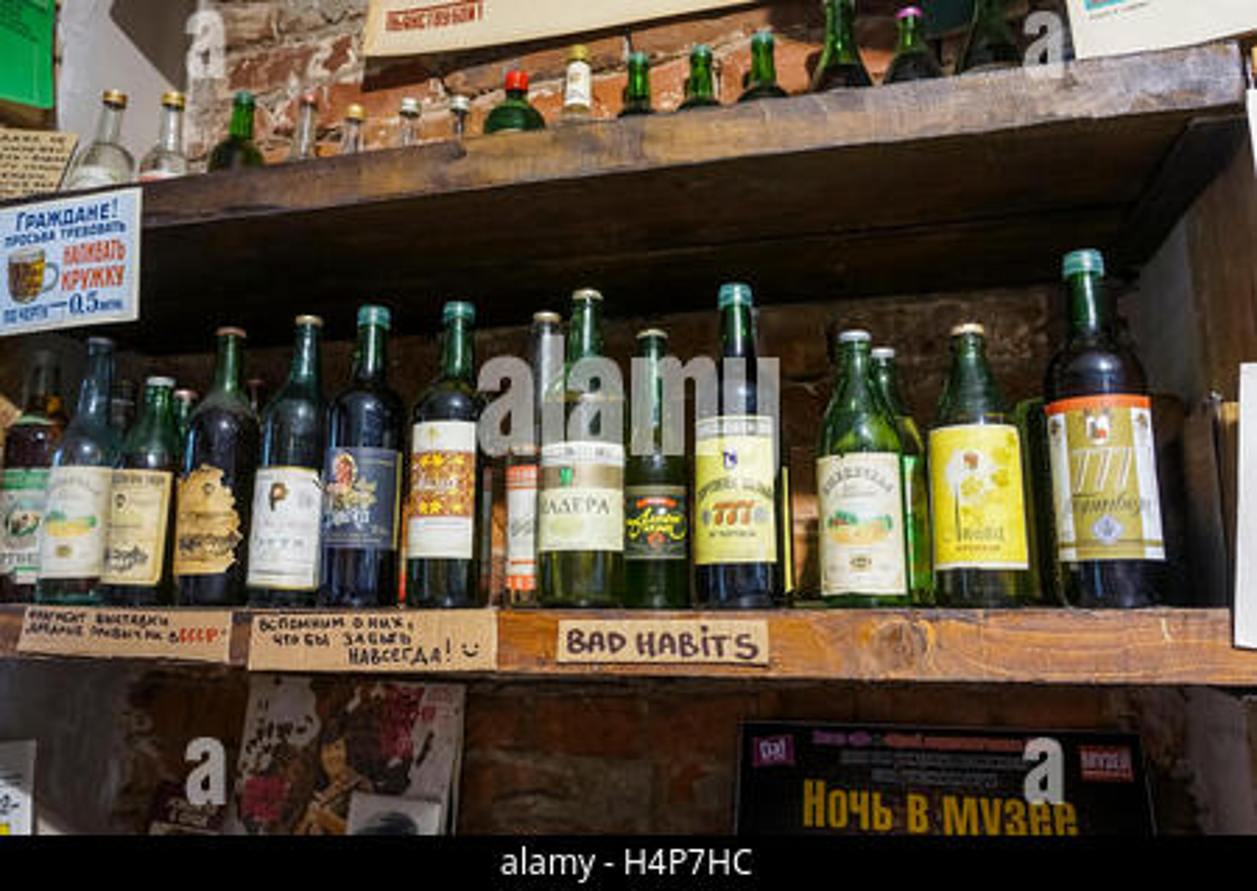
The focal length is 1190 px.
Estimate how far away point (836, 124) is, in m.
1.04
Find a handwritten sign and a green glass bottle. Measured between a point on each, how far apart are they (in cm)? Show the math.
Handwritten sign: at (375, 641), depth ≈ 104.9 cm
Green glass bottle: at (1101, 456), depth ≈ 99.8 cm
Offset in the image plane ≈ 64.3 cm
Depth offset = 104.9 - 99.8 = 5.1 cm
Straight-line distance = √(offset in the image plane² + depth offset²) = √(64.3² + 5.1²) = 64.5 cm
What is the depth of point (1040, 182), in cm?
111.4
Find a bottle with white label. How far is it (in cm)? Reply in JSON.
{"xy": [445, 479], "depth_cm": 113.3}
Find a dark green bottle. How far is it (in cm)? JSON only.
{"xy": [582, 473], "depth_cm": 108.4}
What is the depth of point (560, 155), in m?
1.09
